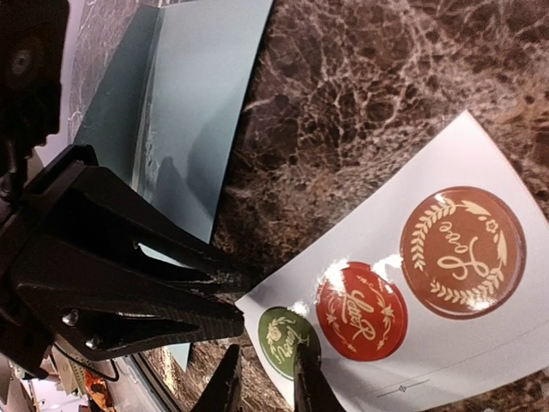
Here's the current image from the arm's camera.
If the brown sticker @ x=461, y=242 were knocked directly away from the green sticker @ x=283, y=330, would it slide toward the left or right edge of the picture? right
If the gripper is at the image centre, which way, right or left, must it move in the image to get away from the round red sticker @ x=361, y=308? left
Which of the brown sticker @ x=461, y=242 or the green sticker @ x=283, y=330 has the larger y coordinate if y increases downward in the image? the green sticker
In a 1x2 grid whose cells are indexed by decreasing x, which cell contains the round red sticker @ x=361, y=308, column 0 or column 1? column 0
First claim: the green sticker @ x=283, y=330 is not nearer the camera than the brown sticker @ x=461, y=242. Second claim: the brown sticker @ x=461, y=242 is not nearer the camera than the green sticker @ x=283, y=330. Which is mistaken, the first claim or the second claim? the second claim
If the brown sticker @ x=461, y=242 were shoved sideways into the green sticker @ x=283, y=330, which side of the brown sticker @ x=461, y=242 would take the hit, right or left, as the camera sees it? left
